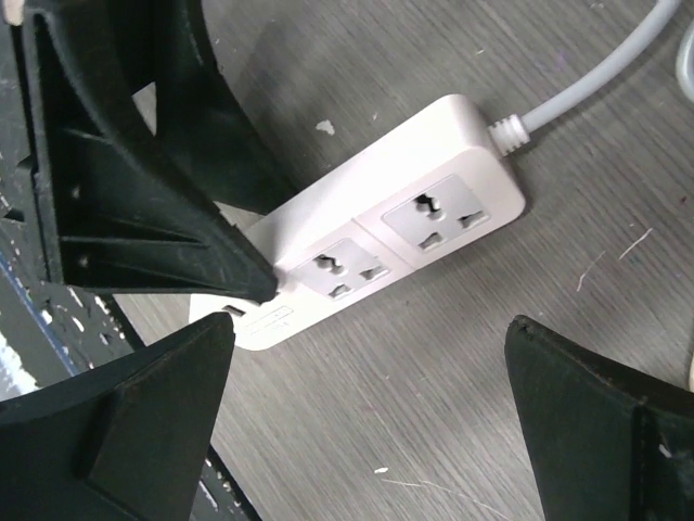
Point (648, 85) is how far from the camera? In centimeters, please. 17.8 cm or so.
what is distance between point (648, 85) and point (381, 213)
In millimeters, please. ~118 mm
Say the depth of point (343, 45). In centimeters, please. 23.0 cm from the camera.
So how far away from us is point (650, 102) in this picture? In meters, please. The depth is 0.178 m.
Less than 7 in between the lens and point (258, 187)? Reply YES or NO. NO
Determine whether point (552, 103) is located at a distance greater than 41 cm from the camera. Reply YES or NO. NO
